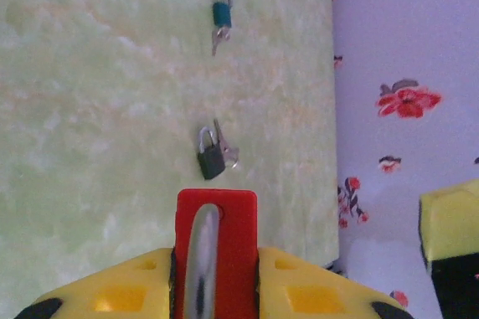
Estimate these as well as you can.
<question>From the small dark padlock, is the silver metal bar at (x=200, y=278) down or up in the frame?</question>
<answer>down</answer>
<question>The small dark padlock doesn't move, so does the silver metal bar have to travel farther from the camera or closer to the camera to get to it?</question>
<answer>farther</answer>
